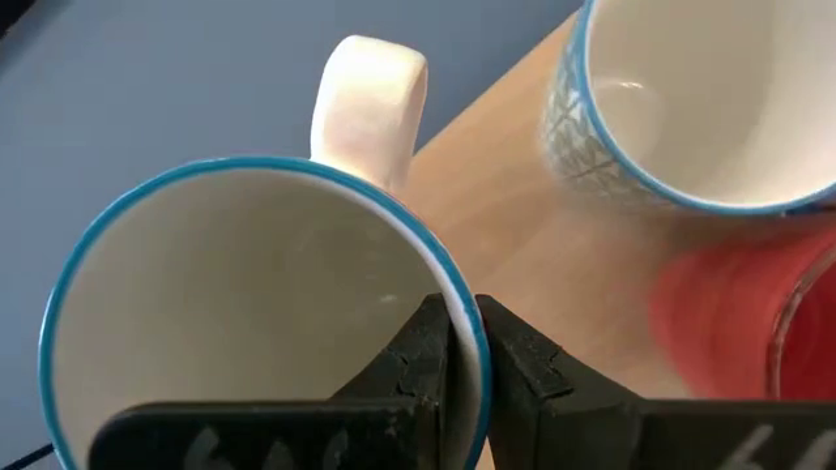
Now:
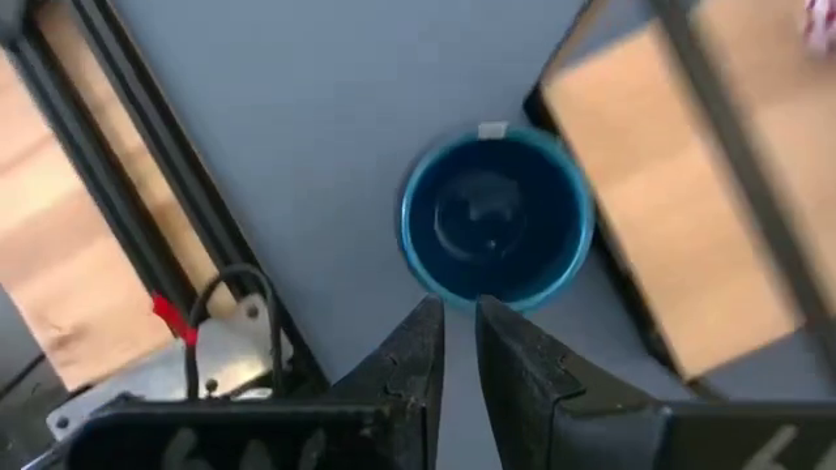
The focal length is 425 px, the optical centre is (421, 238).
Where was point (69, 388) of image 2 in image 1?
out of view
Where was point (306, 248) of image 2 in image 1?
out of view
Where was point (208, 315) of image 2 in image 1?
out of view
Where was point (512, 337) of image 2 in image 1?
on the gripper
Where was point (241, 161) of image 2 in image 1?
out of view
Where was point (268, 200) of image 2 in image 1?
out of view
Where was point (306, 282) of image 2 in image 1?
out of view
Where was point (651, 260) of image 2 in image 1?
out of view
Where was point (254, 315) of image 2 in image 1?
out of view
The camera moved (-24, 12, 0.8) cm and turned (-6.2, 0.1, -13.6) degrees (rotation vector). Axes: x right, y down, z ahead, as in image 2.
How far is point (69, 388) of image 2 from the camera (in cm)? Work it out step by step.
Match in image 1: out of view, so can't triangulate
Estimated depth ~ 32.2 cm
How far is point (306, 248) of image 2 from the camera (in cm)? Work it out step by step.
Match in image 1: out of view, so can't triangulate
Estimated depth ~ 30.5 cm
